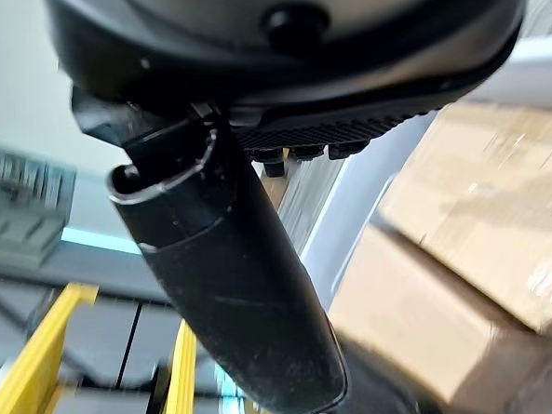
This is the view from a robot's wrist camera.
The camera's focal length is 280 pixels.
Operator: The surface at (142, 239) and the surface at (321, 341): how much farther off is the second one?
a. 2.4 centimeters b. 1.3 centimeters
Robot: a
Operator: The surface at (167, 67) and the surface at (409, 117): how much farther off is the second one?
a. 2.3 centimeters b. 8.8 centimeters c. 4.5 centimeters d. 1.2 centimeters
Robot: a
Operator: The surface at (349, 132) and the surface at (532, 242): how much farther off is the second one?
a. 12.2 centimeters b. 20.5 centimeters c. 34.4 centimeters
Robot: b
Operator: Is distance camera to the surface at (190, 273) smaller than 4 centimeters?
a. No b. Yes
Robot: a
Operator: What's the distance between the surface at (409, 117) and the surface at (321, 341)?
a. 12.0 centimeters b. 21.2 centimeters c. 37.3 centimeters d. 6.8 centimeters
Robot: d
